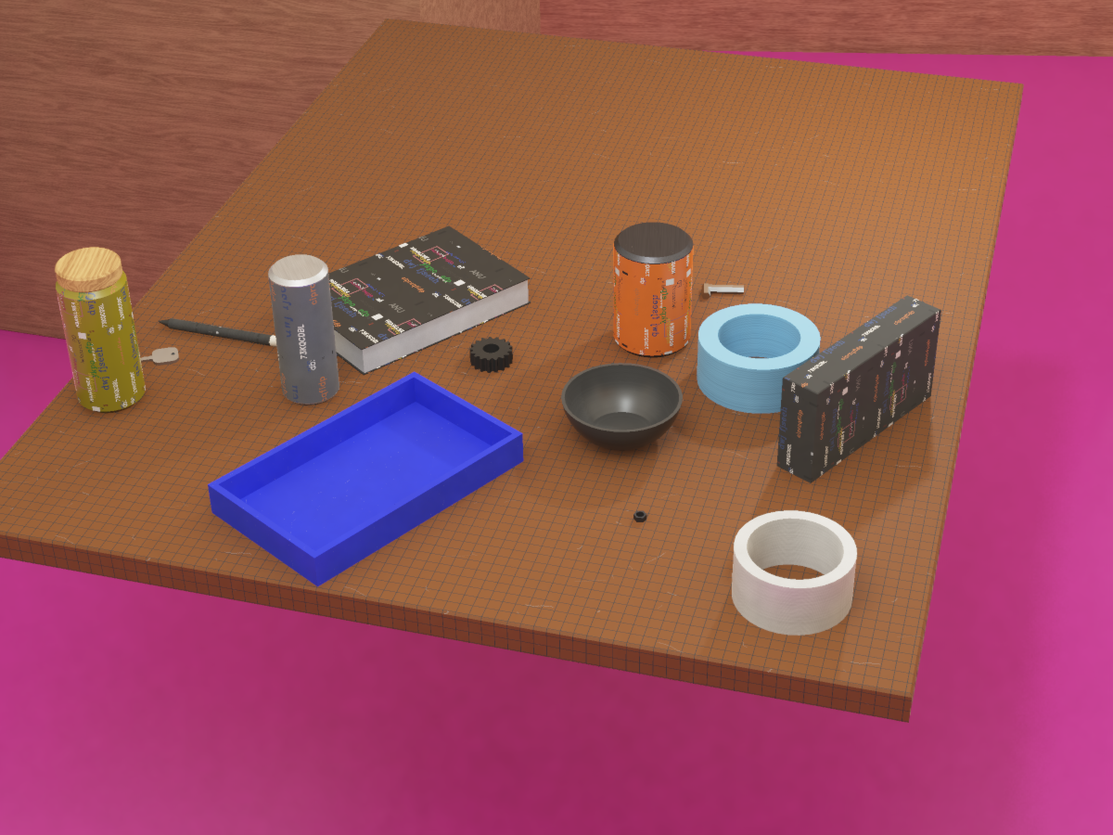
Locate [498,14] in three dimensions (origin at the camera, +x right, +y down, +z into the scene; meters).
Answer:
(-0.088, -0.610, 2.839)

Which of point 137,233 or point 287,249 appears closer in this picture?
point 287,249

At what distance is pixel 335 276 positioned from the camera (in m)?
1.856

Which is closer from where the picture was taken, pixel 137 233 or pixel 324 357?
pixel 324 357

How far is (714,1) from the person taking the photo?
3.804m

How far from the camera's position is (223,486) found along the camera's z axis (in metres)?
1.587

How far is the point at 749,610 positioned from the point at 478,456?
0.285 meters

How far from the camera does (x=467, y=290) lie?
1.831 metres

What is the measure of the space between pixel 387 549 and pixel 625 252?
375 millimetres

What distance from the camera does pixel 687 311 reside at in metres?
1.771

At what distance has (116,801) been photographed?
7.179 feet

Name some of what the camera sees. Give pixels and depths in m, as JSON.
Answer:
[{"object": "hex key", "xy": [721, 289], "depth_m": 1.871}]

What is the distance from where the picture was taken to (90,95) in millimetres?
2715

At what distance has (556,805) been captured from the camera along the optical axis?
85.52 inches

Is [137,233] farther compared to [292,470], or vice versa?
[137,233]

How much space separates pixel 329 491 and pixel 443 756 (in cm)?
71.4

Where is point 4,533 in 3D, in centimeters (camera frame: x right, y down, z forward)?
(-46.5, 9.7, 158.1)

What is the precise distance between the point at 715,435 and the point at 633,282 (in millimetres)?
168
